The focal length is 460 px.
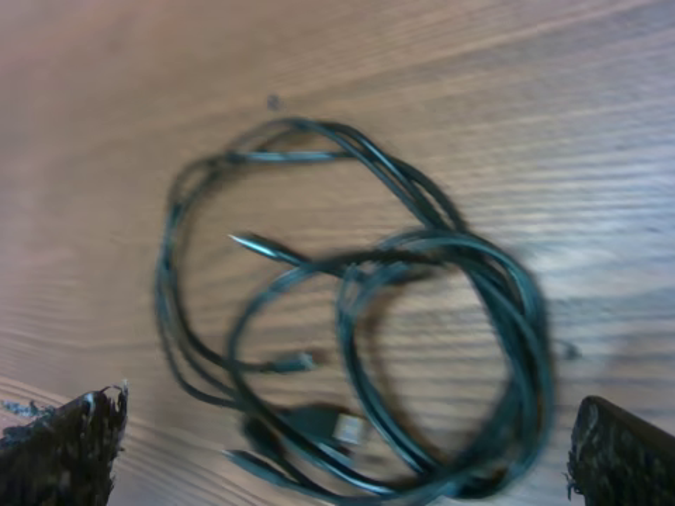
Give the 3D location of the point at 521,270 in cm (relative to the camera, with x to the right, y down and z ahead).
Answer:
(7.7, 0.7, 18.7)

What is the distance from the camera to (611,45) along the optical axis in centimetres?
18.2

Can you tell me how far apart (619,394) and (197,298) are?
0.784ft

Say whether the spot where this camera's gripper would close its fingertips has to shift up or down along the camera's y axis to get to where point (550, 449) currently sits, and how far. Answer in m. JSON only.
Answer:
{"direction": "down", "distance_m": 0.043}

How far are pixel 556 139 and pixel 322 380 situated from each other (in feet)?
0.526

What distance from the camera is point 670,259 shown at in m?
0.163

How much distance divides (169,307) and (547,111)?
25.8cm

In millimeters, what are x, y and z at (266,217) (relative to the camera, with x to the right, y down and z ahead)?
(-42, -22, 276)

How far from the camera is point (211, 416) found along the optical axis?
280mm

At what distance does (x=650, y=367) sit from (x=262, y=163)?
22.4 centimetres

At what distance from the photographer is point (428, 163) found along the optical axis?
22.2cm

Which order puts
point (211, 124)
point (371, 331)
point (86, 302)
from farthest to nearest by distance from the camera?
point (86, 302)
point (211, 124)
point (371, 331)

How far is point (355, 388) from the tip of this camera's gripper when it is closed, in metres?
0.129

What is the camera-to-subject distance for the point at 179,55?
34.6 cm

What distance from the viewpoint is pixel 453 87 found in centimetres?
21.9

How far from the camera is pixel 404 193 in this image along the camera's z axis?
8.85 inches

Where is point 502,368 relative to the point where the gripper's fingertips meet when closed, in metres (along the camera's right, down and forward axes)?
(0.067, 0.015, 0.096)

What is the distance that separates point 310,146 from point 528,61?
122 mm

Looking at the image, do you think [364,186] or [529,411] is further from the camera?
[364,186]

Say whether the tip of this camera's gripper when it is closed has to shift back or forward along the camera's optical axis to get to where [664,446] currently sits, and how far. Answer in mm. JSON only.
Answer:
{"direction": "back", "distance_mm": 25}

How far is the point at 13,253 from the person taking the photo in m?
0.457

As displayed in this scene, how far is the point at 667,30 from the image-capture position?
172 mm

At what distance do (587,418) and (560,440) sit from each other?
0.332 ft

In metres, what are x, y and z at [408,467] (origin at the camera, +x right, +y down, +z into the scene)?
(0.033, 0.098, 0.208)

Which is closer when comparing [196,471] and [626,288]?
[626,288]

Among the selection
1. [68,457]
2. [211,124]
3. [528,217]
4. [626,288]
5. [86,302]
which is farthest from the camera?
[86,302]

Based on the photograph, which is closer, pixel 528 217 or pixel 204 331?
pixel 528 217
